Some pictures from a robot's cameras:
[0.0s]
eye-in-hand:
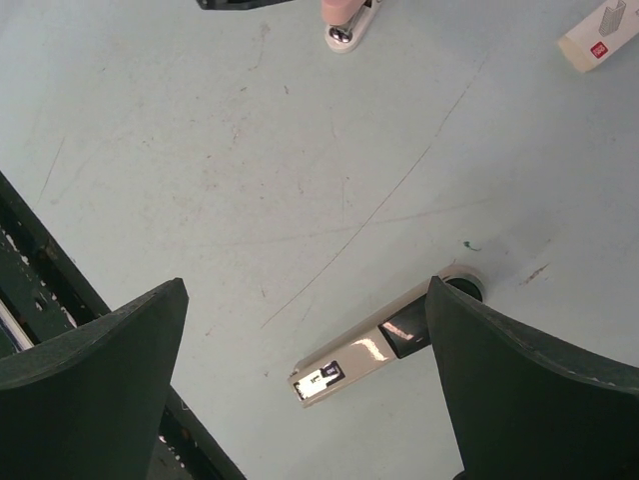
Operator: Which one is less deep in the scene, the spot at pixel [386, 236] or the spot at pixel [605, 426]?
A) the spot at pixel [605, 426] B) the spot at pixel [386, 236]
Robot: A)
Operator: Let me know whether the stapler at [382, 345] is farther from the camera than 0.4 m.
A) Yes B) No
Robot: B)
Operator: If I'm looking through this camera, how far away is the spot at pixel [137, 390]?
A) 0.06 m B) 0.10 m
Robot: B)
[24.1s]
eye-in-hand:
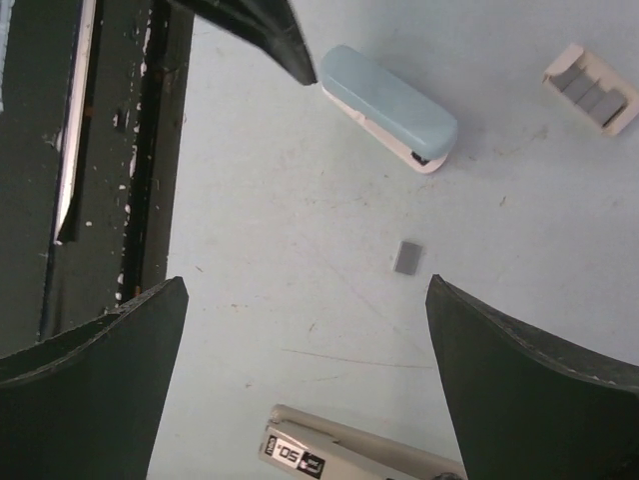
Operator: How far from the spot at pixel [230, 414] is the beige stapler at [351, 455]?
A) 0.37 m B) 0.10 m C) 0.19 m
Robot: B)
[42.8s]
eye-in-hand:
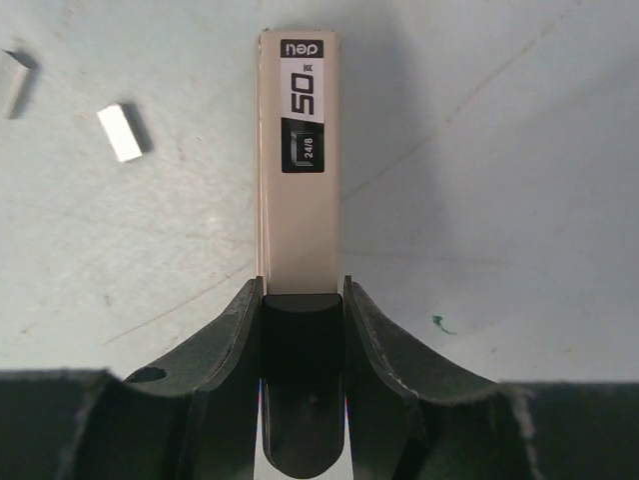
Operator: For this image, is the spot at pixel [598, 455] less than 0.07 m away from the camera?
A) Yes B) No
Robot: A)
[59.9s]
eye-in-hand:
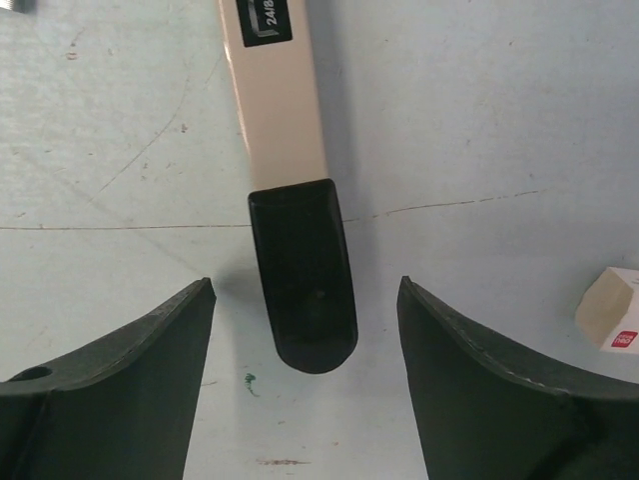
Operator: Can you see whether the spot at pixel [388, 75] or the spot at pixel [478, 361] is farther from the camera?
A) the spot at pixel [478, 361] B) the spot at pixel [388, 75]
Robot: B)
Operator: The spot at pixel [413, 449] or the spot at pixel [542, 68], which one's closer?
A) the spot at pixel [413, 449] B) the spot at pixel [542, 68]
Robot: B)
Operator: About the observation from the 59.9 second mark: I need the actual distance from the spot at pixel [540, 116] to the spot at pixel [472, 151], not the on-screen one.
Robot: 0.03 m
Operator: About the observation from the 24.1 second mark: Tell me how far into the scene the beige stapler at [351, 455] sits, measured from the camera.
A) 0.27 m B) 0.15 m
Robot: A)
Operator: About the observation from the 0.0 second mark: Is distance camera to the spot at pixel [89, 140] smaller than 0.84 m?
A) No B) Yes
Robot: B)
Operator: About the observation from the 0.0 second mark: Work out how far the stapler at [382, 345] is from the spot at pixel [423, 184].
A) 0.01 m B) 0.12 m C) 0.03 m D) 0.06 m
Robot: B)
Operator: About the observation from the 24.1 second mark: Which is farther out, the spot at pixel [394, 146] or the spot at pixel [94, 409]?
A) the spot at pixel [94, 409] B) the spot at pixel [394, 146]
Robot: B)
